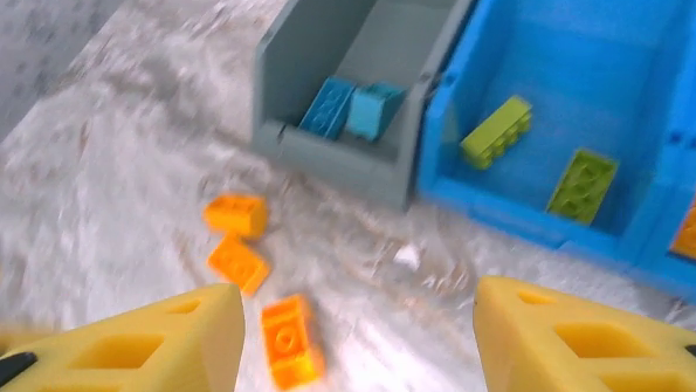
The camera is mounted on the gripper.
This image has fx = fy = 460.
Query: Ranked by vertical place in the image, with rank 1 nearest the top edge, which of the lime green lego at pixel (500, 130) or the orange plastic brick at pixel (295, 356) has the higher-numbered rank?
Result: the orange plastic brick
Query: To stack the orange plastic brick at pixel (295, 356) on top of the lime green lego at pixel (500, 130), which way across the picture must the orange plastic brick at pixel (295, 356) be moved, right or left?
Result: right
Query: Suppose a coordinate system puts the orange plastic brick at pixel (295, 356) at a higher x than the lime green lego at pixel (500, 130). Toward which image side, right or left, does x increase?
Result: left
